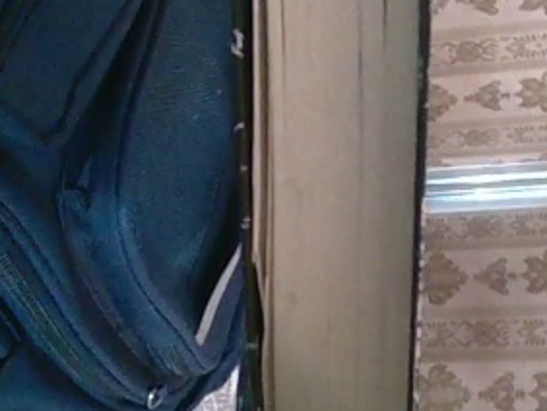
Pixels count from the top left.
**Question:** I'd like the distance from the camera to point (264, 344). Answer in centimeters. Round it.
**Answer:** 7

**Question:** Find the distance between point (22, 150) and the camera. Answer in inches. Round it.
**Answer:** 9

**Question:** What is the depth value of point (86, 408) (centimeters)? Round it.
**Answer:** 31

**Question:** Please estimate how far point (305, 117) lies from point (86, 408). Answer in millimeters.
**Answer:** 268

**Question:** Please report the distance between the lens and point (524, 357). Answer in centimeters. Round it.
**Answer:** 80

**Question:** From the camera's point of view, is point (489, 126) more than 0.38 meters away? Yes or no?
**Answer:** Yes

